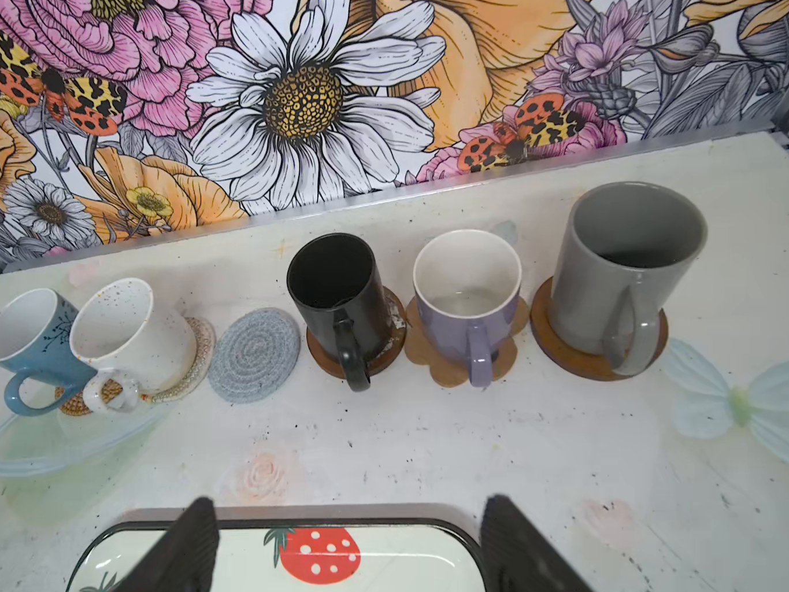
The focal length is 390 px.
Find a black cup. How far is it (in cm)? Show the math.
Pixel: (334, 288)
Edge pixels: (313, 240), (377, 356)
Size in the image = √((377 - 313)² + (356 - 240)²) = 132 px
Physical size ≈ 12.2 cm
Distance = focal length · physical size / size in the image = 390 · 12.2 / 132 = 36.0 cm
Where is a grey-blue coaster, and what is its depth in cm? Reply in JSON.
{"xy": [258, 348], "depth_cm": 44.0}
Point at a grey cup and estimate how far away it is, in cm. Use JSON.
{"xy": [635, 233], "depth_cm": 30.9}
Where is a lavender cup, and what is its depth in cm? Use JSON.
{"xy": [466, 266], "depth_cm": 37.2}
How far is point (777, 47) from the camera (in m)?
0.42
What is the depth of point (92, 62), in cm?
44.0
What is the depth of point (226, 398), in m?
0.42
